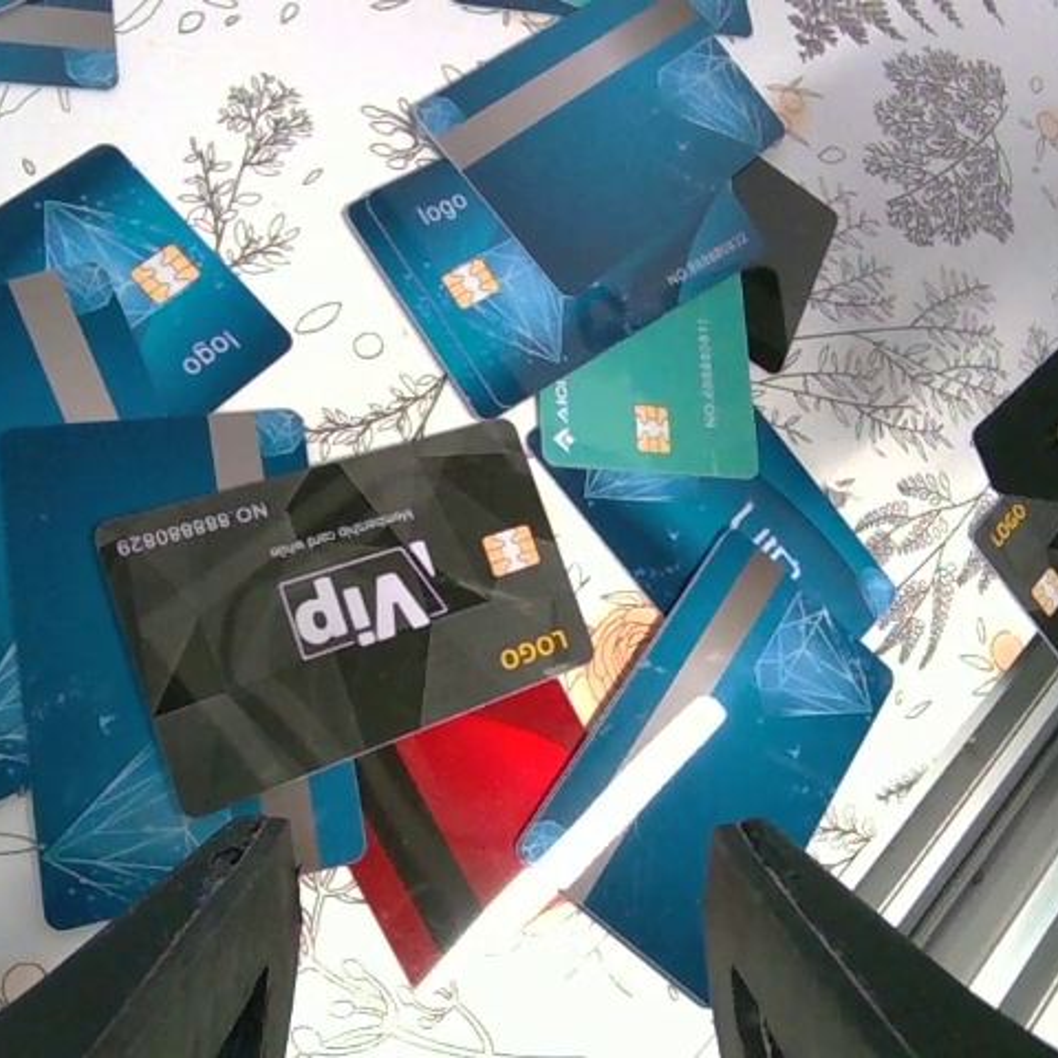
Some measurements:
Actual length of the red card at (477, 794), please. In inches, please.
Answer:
About 2.1 inches.
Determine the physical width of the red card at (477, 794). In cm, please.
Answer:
About 3.5 centimeters.
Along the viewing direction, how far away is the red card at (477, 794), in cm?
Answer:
About 18.3 centimeters.
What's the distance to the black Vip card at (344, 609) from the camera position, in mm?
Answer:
About 181 millimeters.
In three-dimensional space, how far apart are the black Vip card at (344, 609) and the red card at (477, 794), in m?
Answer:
About 0.044 meters.
